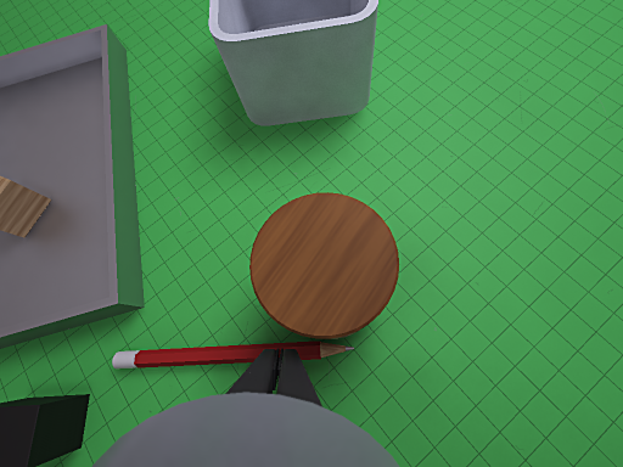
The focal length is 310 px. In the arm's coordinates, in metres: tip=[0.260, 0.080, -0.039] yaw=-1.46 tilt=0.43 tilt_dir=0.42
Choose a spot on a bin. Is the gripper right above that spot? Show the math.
Bin: pixel (297, 56)
Where the gripper would land: (287, 355)
Offset right in the picture ≈ 0.010 m
Offset up in the picture ≈ 0.155 m
Picture right, in the arm's axes = (cos(yaw), sin(yaw)) = (cos(-1.46), sin(-1.46)) = (0.111, -0.994)
Picture up, in the arm's axes = (-sin(yaw), cos(yaw)) = (0.994, 0.111)
Move = offset right · picture right + offset up · picture up = 0.010 · (0.111, -0.994) + 0.155 · (0.994, 0.111) = (0.155, 0.007) m
Goal = tip + move = (0.260, 0.080) + (0.155, 0.007) = (0.415, 0.087) m
Distance to move = √(0.155² + 0.007²) = 0.155 m
Lined up (within 0.02 m)? 0.155 ≥ 0.02, so no
